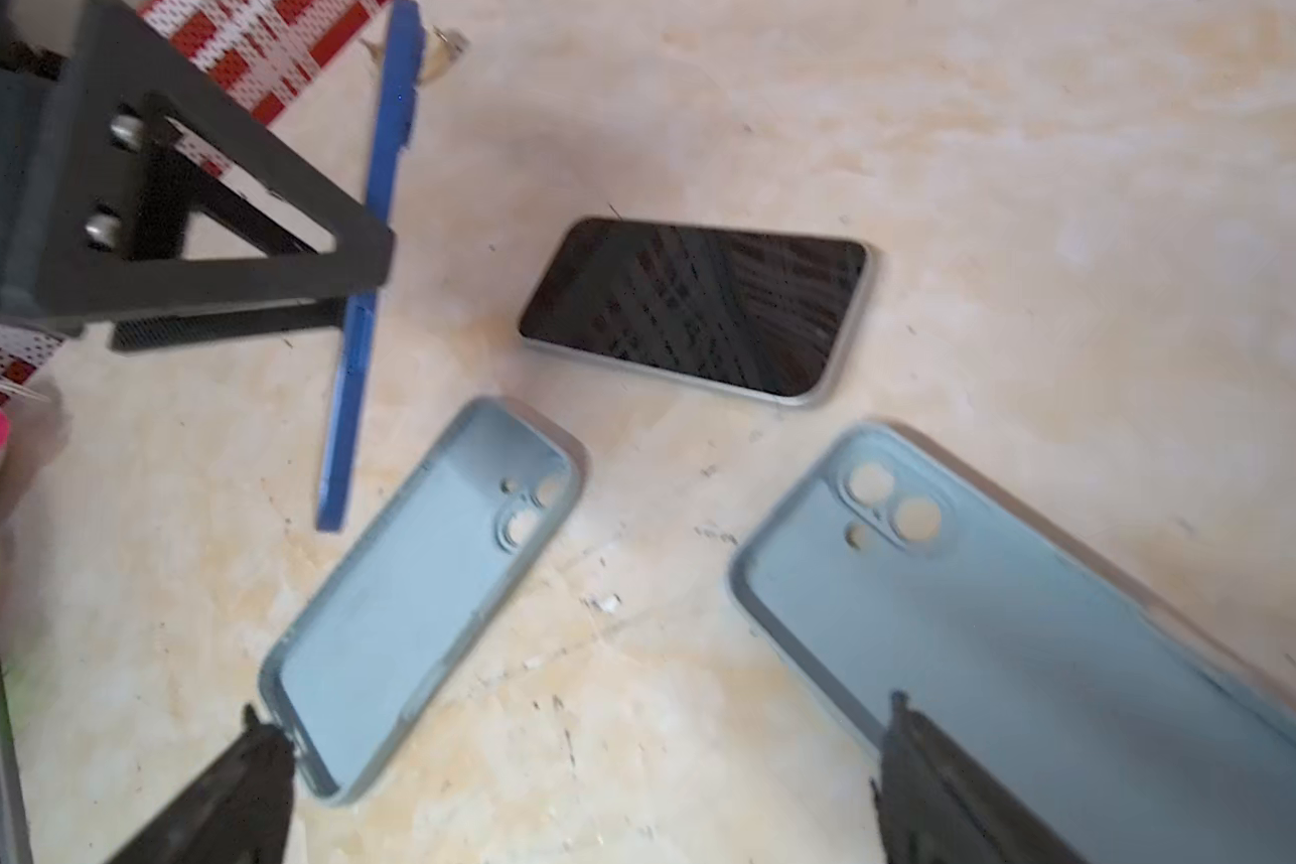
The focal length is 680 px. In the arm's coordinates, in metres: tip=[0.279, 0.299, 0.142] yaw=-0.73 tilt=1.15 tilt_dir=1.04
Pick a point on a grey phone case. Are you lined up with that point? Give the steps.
Grey phone case: pixel (400, 611)
Where the gripper would land if it went straight down: (761, 851)
Error right in the image: about -0.132 m
Error up in the image: about 0.082 m
Image right, in the arm's axes = (cos(yaw), sin(yaw)) = (cos(-0.73), sin(-0.73)) = (0.745, -0.667)
Image up, in the arm's axes = (-sin(yaw), cos(yaw)) = (0.667, 0.745)
Move = error right * image right + error up * image up = -0.132 * (0.745, -0.667) + 0.082 * (0.667, 0.745) = (-0.044, 0.149) m
Target = tip + move = (0.279, 0.299) + (-0.044, 0.149) = (0.235, 0.448) m
Length of the move = sqrt((-0.044)^2 + 0.149^2) = 0.155 m
Lined up (within 0.02 m)? 0.155 >= 0.02, so no
